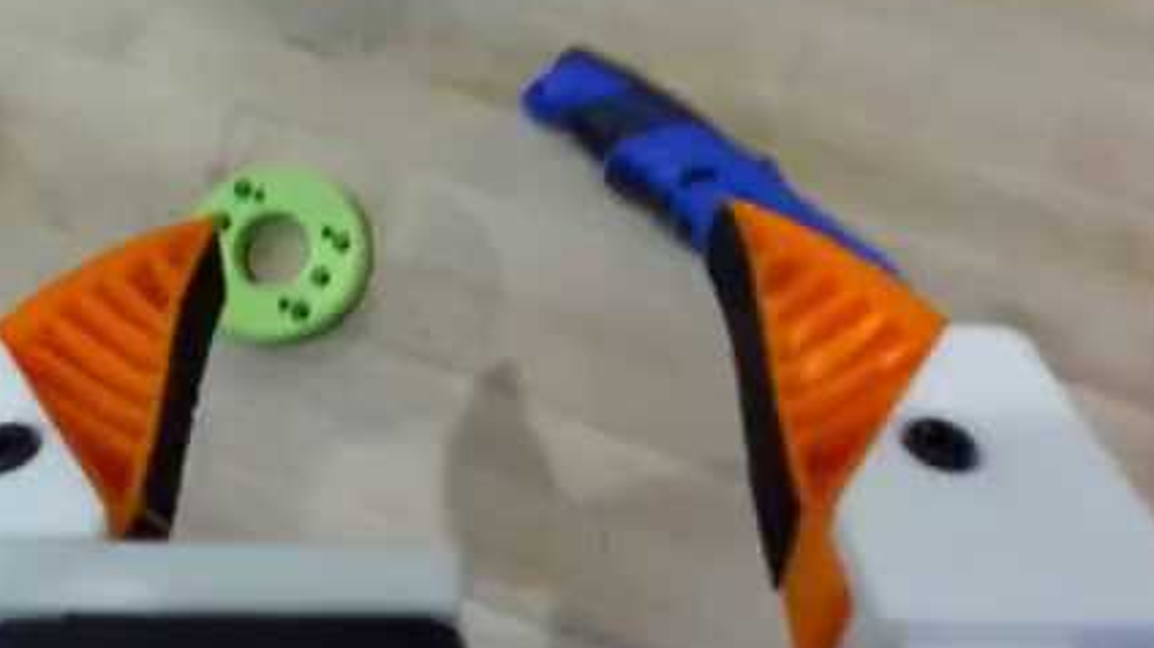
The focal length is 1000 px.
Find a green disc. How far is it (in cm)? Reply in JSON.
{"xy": [287, 311], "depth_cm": 47.4}
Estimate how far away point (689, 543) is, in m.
0.442
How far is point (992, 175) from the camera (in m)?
0.478
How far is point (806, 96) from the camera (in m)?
0.499
